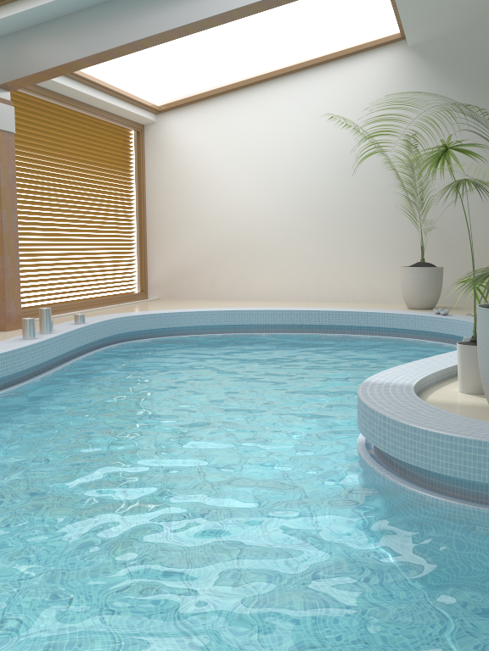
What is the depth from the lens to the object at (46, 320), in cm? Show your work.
Opposite edges: (45, 307), (46, 333)
Actual span across the view ≈ 26.1 cm
Apparent span = √((46 − 45)² + (333 − 307)²) = 26 px
Focal length ≈ 750 px
Distance = focal length × actual span ÷ apparent span = 750 × 26.1 ÷ 26 = 752.9 cm
